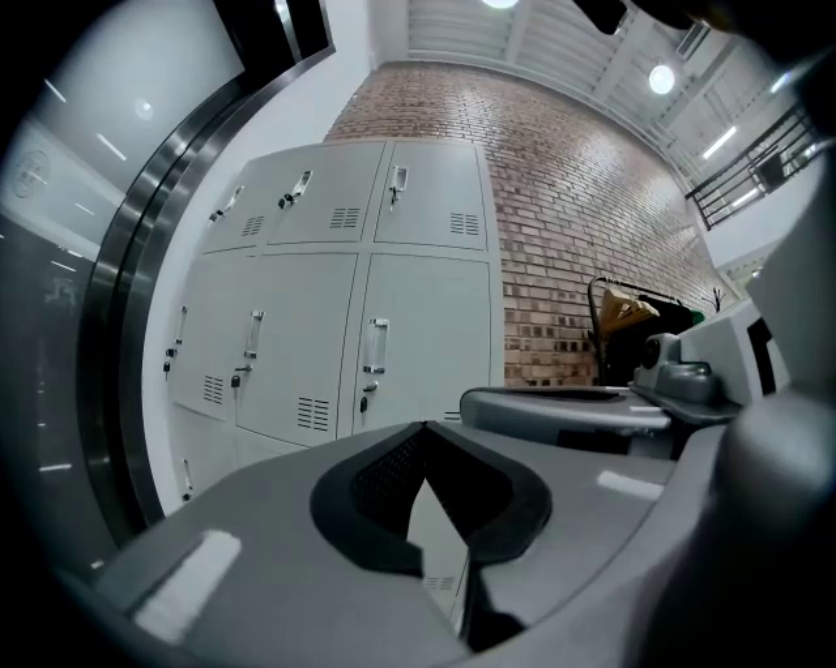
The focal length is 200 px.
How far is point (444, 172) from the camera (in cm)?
46.2
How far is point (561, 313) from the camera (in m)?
0.842
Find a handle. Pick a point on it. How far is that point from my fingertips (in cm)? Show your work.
Where the fingertips would meet: pixel (432, 422), depth ≈ 11.0 cm
Handle: pixel (375, 334), depth ≈ 37.9 cm
Forward = object depth - fingertip depth = 37.9 - 11.0 = 26.9 cm
Right of the fingertips ≈ -9.3 cm
Down from the fingertips ≈ -4.8 cm
Distance = √(forward² + right² + down²) = √(26.9² + (-9.3)² + (-4.8)²) = 28.9 cm
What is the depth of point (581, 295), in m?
0.865
